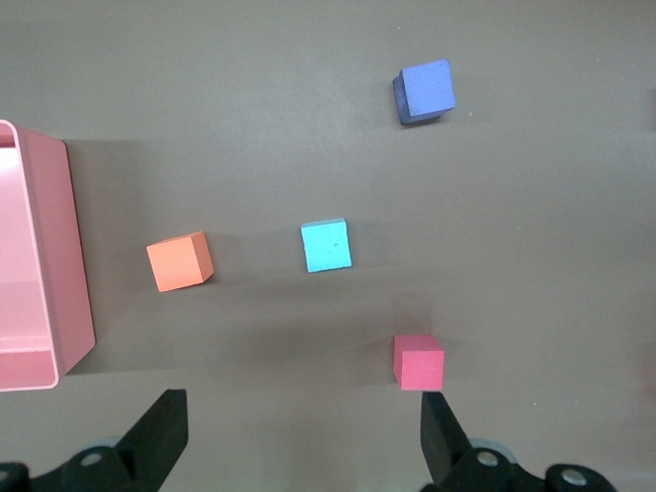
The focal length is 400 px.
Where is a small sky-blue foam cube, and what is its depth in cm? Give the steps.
Position in the image: (326, 236)
Opposite edges: (322, 221), (329, 268)
Size in pixels = √((329 - 322)² + (268 - 221)²) = 48 px
Physical size ≈ 6.1 cm
Depth = focal length × physical size / size in pixels = 400 × 6.1 / 48 = 50.8 cm
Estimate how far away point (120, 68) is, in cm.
52.7
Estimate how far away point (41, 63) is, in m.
0.522
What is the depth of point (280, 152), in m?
0.552
